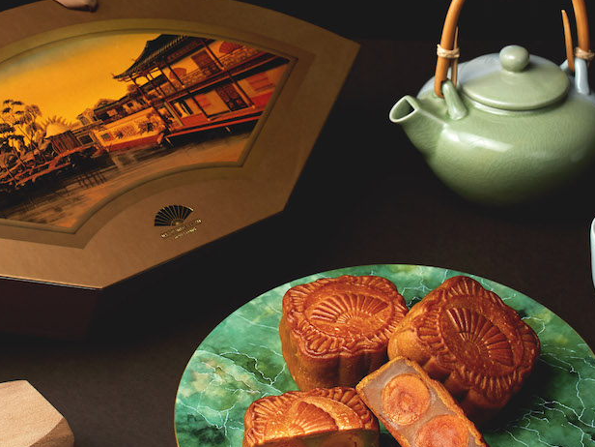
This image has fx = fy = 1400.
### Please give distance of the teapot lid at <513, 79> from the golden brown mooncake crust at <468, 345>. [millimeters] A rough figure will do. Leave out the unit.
212

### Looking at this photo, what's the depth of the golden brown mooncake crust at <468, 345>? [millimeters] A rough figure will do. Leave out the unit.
834

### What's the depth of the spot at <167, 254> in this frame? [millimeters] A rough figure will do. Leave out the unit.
884

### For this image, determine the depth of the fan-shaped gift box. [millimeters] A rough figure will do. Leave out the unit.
933

